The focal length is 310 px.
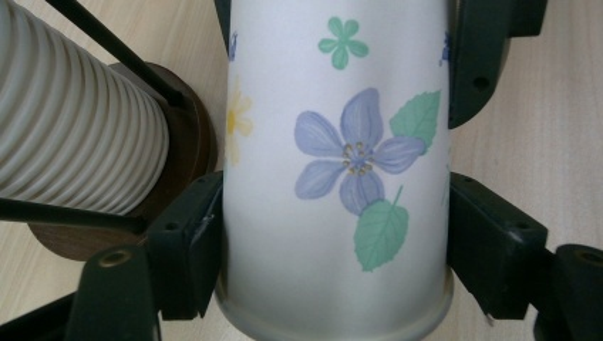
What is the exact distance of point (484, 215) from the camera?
6.4 cm

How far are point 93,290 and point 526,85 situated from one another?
0.551ft

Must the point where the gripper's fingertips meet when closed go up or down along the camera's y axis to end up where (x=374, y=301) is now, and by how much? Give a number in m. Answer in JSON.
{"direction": "down", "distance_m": 0.017}

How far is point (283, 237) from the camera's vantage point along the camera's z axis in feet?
0.187

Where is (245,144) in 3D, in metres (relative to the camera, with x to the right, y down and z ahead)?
(-0.011, -0.005, 0.060)

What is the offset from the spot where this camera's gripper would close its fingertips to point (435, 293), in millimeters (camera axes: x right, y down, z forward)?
(19, 19, -48)

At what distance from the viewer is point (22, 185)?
0.097 meters

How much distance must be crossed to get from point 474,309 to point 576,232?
4.9 centimetres

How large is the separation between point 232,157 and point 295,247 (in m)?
0.023

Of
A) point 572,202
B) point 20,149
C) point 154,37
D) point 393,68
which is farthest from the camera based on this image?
point 154,37

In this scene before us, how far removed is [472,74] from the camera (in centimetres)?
6.2

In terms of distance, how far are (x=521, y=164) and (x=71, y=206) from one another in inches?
7.09

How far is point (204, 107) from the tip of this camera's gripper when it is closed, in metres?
0.091

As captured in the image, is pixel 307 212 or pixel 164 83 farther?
pixel 164 83

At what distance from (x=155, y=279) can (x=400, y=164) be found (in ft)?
0.173

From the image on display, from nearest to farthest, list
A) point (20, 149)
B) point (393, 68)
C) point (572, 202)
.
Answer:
point (393, 68) → point (20, 149) → point (572, 202)

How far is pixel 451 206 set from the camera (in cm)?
7.6

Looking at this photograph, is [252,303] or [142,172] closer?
[252,303]

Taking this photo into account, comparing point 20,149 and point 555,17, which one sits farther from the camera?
point 555,17

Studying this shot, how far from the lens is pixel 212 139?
0.159 meters

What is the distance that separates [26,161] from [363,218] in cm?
10.4

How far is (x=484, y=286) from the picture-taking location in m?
0.065

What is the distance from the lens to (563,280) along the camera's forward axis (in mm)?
48

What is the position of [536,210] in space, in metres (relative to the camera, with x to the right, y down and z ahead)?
(0.093, 0.016, 0.121)

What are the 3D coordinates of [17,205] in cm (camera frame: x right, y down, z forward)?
(-8.4, 1.0, 9.0)

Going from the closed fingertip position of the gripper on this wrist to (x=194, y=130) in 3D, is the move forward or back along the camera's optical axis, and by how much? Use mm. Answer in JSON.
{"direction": "forward", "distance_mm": 35}

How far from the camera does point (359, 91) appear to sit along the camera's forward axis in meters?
0.051
